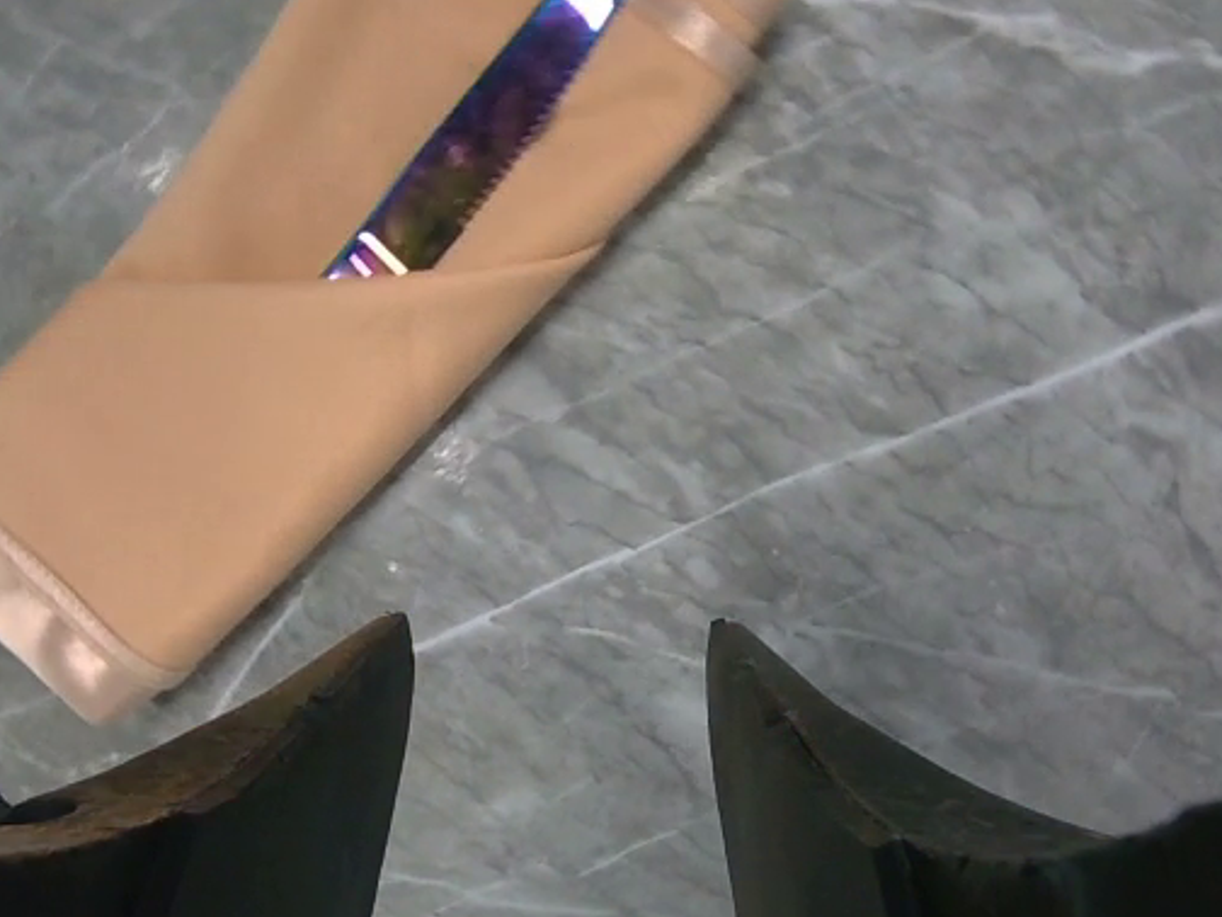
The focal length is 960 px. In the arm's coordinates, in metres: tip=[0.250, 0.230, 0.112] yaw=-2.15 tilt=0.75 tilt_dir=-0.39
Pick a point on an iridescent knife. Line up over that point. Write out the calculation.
Iridescent knife: at (498, 120)
Going straight down, the gripper lands at: (641, 542)
Offset right in the picture ≈ -0.031 m
Offset up in the picture ≈ 0.102 m
Picture right, in the arm's axes = (cos(yaw), sin(yaw)) = (cos(-2.15), sin(-2.15)) = (-0.547, -0.837)
Picture up, in the arm's axes = (-sin(yaw), cos(yaw)) = (0.837, -0.547)
Move = offset right * picture right + offset up * picture up = -0.031 * (-0.547, -0.837) + 0.102 * (0.837, -0.547) = (0.102, -0.030) m
Target = tip + move = (0.250, 0.230) + (0.102, -0.030) = (0.352, 0.200) m
Distance to move = sqrt(0.102^2 + (-0.030)^2) = 0.106 m
Lined up before moving (within 0.02 m)? 0.106 >= 0.02, so no
